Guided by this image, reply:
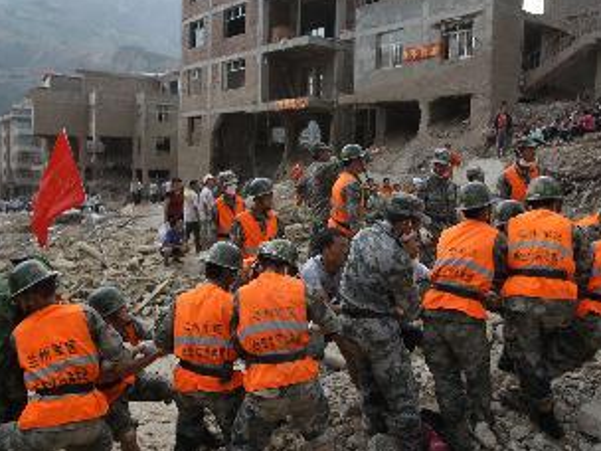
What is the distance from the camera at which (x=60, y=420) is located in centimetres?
342

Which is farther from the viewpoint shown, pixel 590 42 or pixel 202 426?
pixel 590 42

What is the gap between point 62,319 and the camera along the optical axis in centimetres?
351

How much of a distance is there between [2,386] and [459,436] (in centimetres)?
332

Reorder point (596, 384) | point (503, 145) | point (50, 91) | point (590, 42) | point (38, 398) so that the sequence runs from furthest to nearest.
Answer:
point (50, 91), point (590, 42), point (503, 145), point (596, 384), point (38, 398)

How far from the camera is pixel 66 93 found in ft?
126

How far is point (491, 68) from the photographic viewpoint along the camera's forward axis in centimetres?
1812

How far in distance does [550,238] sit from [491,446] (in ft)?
5.38

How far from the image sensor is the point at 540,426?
444cm

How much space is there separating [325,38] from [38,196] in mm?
20625

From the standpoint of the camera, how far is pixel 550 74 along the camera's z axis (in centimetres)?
2012

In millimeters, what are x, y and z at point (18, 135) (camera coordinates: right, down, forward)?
(-24579, -7921, 48145)

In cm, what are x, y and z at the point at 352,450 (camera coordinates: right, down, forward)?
(42, 177, 454)

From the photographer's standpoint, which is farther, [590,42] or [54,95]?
[54,95]

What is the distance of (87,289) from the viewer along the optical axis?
10981 millimetres

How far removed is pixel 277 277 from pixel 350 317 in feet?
2.61

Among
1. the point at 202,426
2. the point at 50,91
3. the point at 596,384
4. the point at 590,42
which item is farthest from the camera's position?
the point at 50,91

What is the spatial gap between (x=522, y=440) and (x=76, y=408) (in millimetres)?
3269

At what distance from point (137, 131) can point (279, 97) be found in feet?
54.1

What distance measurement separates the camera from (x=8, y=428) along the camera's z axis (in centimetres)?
350

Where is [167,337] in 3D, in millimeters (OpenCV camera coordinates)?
(-937, 775, 3956)

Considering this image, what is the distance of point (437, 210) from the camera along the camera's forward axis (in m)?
8.14
